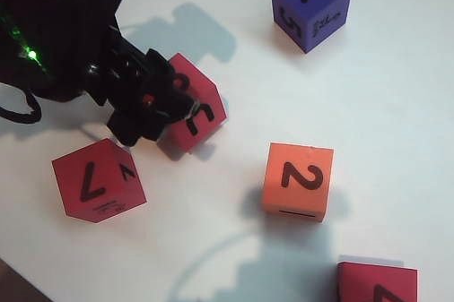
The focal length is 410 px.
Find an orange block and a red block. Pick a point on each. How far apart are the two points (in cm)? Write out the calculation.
Orange block: at (298, 174), depth ≈ 31.5 cm
Red block: at (96, 176), depth ≈ 33.4 cm
Gap in the image plane ≈ 16.3 cm
Depth gap = 33.4 - 31.5 = 1.9 cm
Straight-line distance = sqrt(gap in the image plane^2 + depth gap^2) = sqrt(16.3^2 + 1.9^2) = 16.4 cm
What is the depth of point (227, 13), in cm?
41.7
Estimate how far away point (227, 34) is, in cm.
41.1
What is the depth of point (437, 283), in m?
0.331
